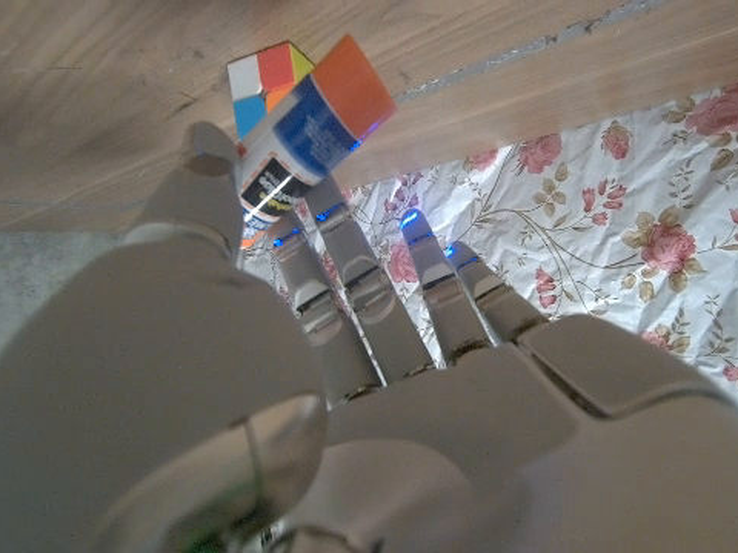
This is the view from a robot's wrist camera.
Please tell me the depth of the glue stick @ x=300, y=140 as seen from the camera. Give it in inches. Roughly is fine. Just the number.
5
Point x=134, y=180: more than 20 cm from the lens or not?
Yes
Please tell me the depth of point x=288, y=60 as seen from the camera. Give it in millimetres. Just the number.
229
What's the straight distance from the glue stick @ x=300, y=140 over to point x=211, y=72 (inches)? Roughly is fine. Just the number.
7
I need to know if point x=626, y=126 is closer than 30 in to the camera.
Yes
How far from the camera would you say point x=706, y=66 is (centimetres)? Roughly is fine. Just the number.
31
